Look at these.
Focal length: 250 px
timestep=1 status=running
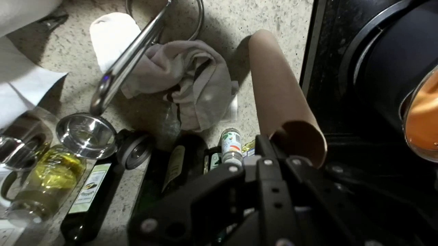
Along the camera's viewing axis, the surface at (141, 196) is 19.6 inches out.
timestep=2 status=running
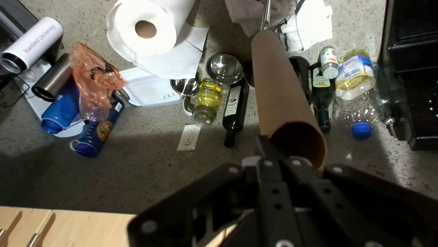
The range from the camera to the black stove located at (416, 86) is 22.4 inches.
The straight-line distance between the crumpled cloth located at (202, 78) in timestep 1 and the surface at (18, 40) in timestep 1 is 13.6 inches.
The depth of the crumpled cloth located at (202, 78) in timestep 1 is 18.3 inches.
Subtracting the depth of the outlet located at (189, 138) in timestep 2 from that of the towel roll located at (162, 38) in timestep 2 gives -15.2 inches.
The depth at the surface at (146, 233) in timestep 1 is 3.3 inches.
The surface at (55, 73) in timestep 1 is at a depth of 19.6 inches.
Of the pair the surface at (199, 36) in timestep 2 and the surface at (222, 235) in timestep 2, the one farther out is the surface at (199, 36) in timestep 2.
